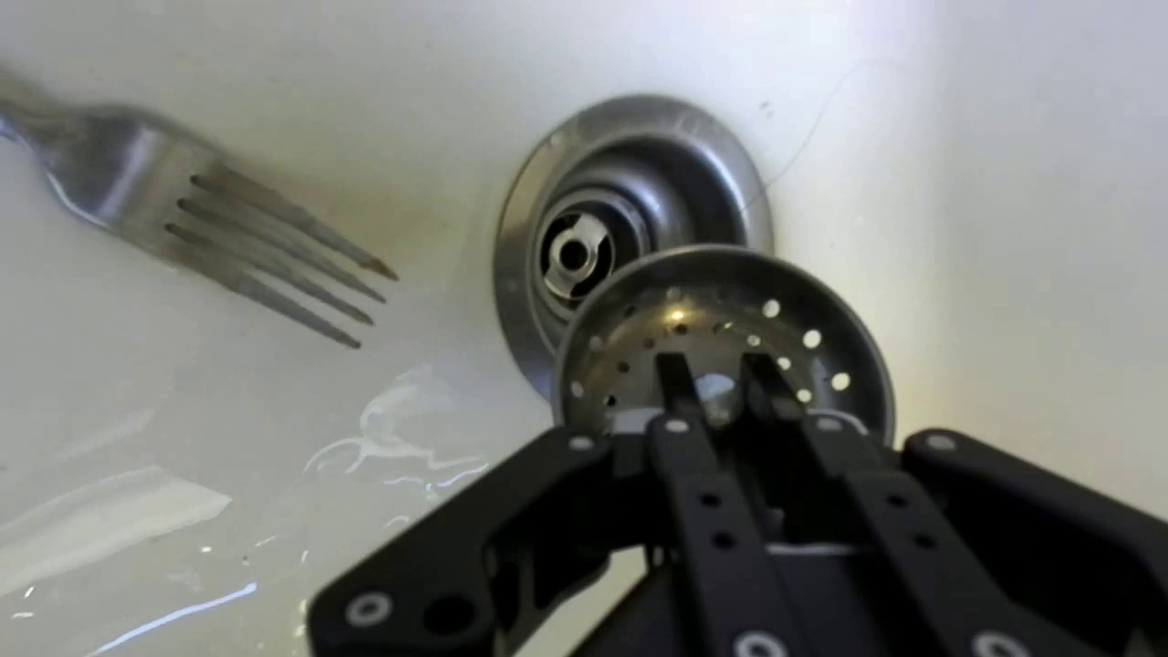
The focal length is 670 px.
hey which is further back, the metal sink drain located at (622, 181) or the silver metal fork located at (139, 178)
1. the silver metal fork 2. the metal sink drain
2.
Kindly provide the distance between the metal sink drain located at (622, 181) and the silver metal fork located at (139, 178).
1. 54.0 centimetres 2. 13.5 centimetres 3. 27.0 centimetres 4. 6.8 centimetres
2.
